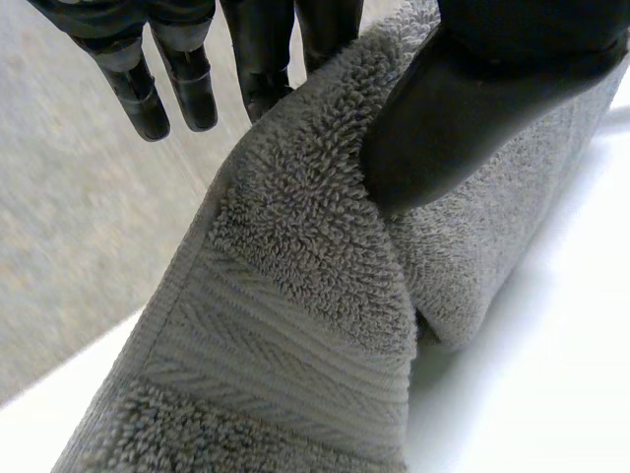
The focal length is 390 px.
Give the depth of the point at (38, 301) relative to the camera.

58.4 cm

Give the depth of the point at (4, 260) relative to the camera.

55.7 cm

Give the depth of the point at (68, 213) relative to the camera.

59.6 cm

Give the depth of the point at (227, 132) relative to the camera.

73.0 cm

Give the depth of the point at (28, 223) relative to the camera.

56.9 cm

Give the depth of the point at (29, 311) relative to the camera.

57.8 cm

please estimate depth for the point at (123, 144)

63.1 cm

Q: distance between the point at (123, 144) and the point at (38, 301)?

27.6 cm

